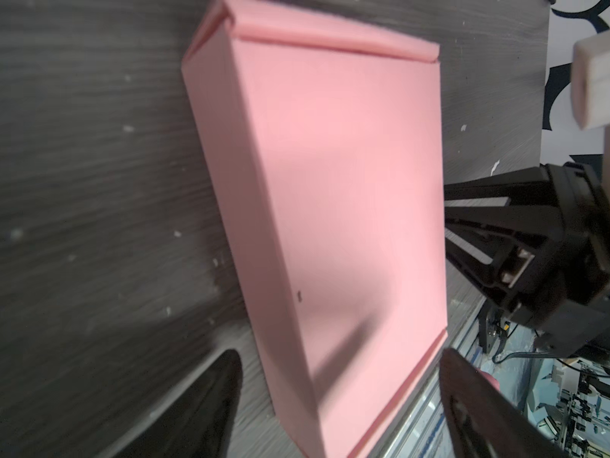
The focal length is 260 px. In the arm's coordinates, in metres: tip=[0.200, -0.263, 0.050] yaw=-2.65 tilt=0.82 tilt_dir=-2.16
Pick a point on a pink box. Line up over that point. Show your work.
Pink box: pixel (314, 92)
Going straight down, the gripper lands at: (335, 366)
Offset right in the picture ≈ -0.010 m
Offset up in the picture ≈ 0.087 m
Picture right, in the arm's axes = (cos(yaw), sin(yaw)) = (cos(-2.65), sin(-2.65)) = (-0.882, -0.472)
Picture up, in the arm's axes = (-sin(yaw), cos(yaw)) = (0.472, -0.882)
Move = offset right × picture right + offset up × picture up = -0.010 × (-0.882, -0.472) + 0.087 × (0.472, -0.882) = (0.050, -0.072) m
New position = tip + move = (0.200, -0.263) + (0.050, -0.072) = (0.250, -0.335) m
Distance to move = √(0.050² + (-0.072)²) = 0.088 m
Lined up already (within 0.02 m)? 0.088 ≥ 0.02, so no
